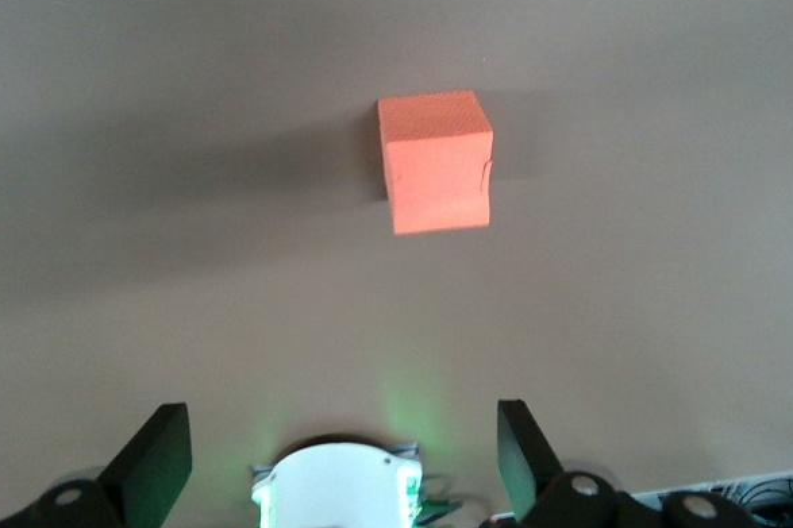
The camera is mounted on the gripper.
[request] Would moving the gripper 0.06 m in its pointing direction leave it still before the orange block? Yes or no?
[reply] Yes.
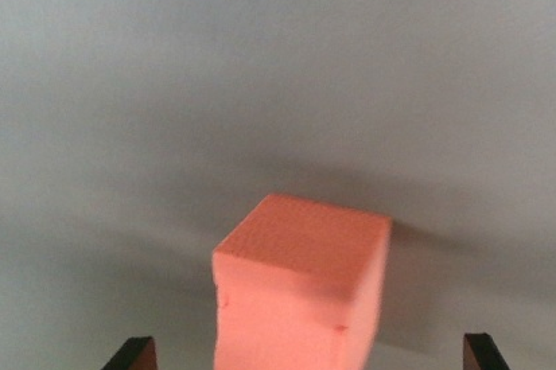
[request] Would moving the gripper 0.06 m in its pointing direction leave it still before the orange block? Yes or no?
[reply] No.
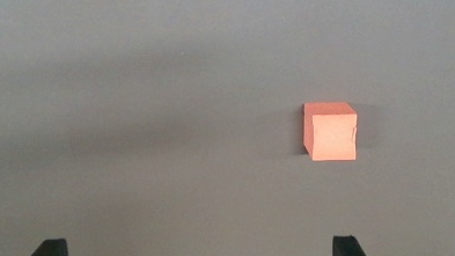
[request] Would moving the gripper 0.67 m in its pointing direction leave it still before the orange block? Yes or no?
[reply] No.
